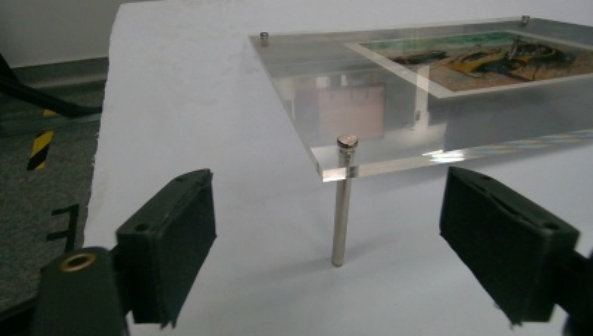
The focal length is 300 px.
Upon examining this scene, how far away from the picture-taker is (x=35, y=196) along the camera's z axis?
92.4cm

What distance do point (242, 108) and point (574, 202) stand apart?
0.23 m

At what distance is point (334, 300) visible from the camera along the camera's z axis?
0.14 meters

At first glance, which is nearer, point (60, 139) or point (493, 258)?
point (493, 258)

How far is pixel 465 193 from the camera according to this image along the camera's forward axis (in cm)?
8.5

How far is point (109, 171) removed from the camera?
0.626 ft

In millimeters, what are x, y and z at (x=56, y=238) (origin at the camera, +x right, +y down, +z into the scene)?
(-658, 193, 825)

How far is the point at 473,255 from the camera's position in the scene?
83 millimetres

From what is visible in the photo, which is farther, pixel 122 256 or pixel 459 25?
pixel 459 25

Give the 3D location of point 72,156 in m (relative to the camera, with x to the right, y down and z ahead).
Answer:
(-0.775, -0.042, 1.039)

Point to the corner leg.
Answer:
(341, 210)

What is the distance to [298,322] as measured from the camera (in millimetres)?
135

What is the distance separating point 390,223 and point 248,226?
0.08 m

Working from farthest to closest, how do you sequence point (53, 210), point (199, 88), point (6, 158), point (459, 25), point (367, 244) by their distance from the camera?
1. point (6, 158)
2. point (53, 210)
3. point (459, 25)
4. point (199, 88)
5. point (367, 244)

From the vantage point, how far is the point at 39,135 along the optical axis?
1.10 meters

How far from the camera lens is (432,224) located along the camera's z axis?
0.17 m

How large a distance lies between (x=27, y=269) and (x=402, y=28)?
997 millimetres

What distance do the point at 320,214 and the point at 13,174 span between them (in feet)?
4.06
